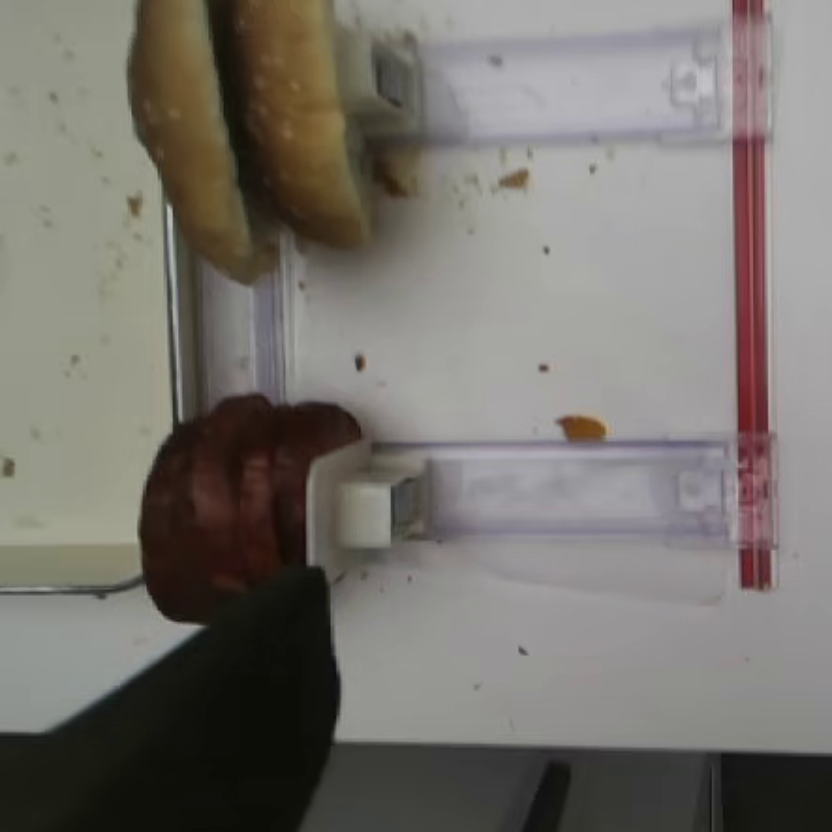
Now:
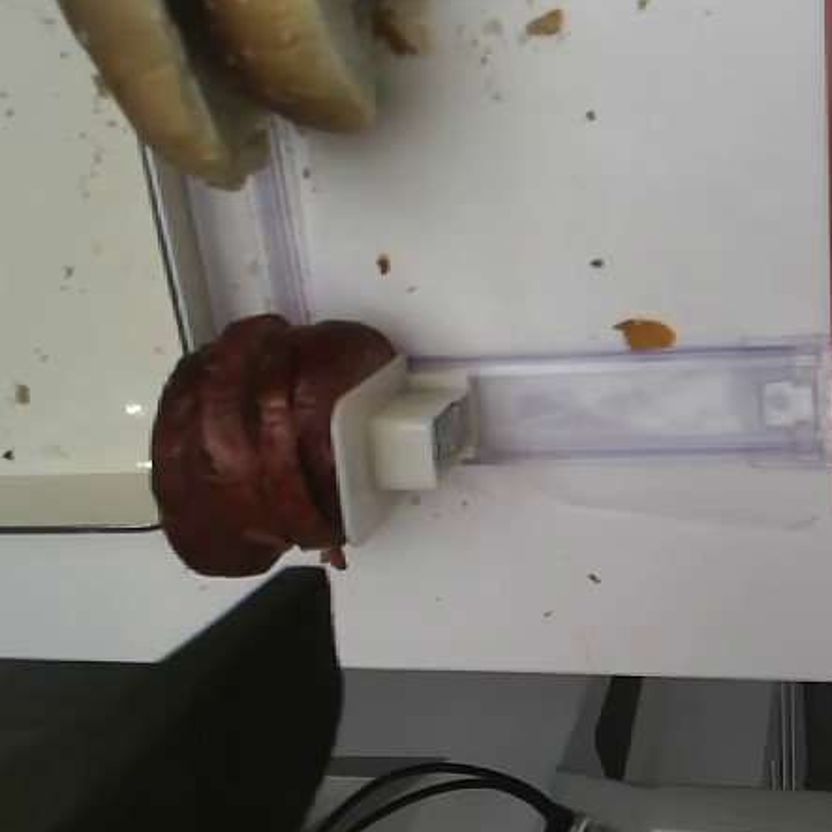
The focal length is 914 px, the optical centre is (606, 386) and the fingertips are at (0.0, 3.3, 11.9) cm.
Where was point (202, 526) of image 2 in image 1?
[178, 570]
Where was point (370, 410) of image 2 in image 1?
[339, 477]
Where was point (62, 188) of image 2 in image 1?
[82, 288]
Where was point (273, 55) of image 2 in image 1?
[303, 178]
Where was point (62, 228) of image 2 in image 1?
[76, 320]
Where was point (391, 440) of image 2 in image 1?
[355, 502]
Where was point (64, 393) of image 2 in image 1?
[52, 471]
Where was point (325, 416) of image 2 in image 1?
[301, 474]
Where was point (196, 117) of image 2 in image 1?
[235, 218]
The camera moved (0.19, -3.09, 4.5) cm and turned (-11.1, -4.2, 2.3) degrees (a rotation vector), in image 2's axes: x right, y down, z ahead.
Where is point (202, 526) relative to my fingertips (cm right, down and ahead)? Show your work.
In image 1: (178, 570)
Lens distortion: small
Without the rotation = (178, 570) rotated by (11.1, 4.2, -2.3) degrees = (269, 402)
Shift in y = 402 - 526 = -124 px
Pixels from centre = 402 - 386 = 16 px
Depth = (focal length × move down - pixels from centre × move ahead) / shift = (914 × (-3.09) - 16 × 4.5) / (-124) = (-2824.26 - 72) / (-124) = -2896.26 / (-124) = 23.4 cm
Right of the camera = (x - centre x) × depth / focal length = (202 - 606) × 23.4 / 914 = -10.3 cm
Down from the camera = (y - centre y) × depth / focal length = (526 - 386) × 23.4 / 914 = 3.6 cm
Offset = (right, down, depth) - fingertips = (-10.3, 3.6, 23.4) - (0.0, 3.3, 11.9) = (-10.3, 0.3, 11.5) cm
Between the fingers? no
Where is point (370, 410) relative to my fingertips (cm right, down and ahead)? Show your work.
In image 1: (339, 477)
Lens distortion: small
Without the rotation = (339, 477) rotated by (11.1, 4.2, -2.3) degrees = (411, 308)
Shift in y = 308 - 410 = -102 px
Pixels from centre = 308 - 386 = -78 px
Depth = (focal length × move down - pixels from centre × move ahead) / shift = (914 × (-3.09) - (-78) × 4.5) / (-102) = (-2824.26 - (-351)) / (-102) = -2473.26 / (-102) = 24.2 cm
Right of the camera = (x - centre x) × depth / focal length = (370 - 606) × 24.2 / 914 = -6.2 cm
Down from the camera = (y - centre y) × depth / focal length = (410 - 386) × 24.2 / 914 = 0.6 cm
Offset = (right, down, depth) - fingertips = (-6.2, 0.6, 24.2) - (0.0, 3.3, 11.9) = (-6.2, -2.7, 12.3) cm
Between the fingers? no
